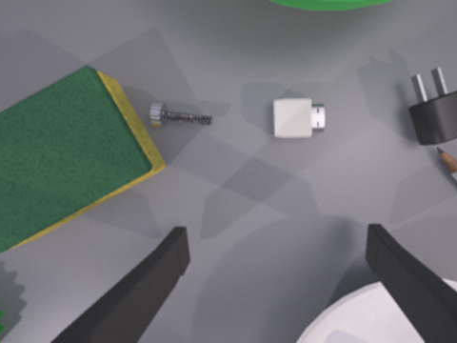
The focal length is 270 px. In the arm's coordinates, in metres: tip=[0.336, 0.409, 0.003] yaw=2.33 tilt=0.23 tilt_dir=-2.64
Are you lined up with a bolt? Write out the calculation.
Bolt: pixel (164, 115)
Where the gripper would land: (275, 233)
Error right in the picture ≈ -0.063 m
Error up in the picture ≈ 0.074 m
Picture right, in the arm's axes = (cos(yaw), sin(yaw)) = (cos(2.33), sin(2.33)) = (-0.688, 0.725)
Picture up, in the arm's axes = (-sin(yaw), cos(yaw)) = (-0.725, -0.688)
Move = error right * picture right + error up * picture up = -0.063 * (-0.688, 0.725) + 0.074 * (-0.725, -0.688) = (-0.010, -0.097) m
Target = tip + move = (0.336, 0.409) + (-0.010, -0.097) = (0.326, 0.312) m
Length of the move = sqrt((-0.010)^2 + (-0.097)^2) = 0.098 m
Lined up (within 0.02 m)? 0.098 >= 0.02, so no
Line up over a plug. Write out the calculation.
Plug: pixel (297, 117)
Where the gripper would land: (275, 233)
Error right in the picture ≈ 0.014 m
Error up in the picture ≈ 0.071 m
Picture right, in the arm's axes = (cos(yaw), sin(yaw)) = (cos(2.33), sin(2.33)) = (-0.688, 0.725)
Picture up, in the arm's axes = (-sin(yaw), cos(yaw)) = (-0.725, -0.688)
Move = error right * picture right + error up * picture up = 0.014 * (-0.688, 0.725) + 0.071 * (-0.725, -0.688) = (-0.061, -0.039) m
Target = tip + move = (0.336, 0.409) + (-0.061, -0.039) = (0.275, 0.370) m
Length of the move = sqrt((-0.061)^2 + (-0.039)^2) = 0.072 m
Lined up before moving (within 0.02 m)? 0.072 >= 0.02, so no
